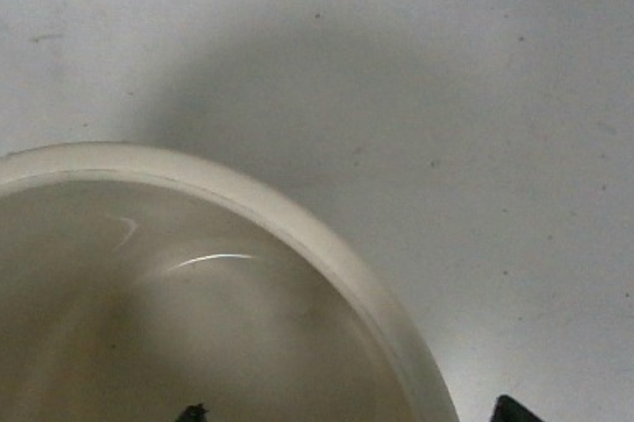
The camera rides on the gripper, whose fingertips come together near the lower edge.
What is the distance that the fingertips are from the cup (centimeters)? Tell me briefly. Around 7.7 cm to the cup.
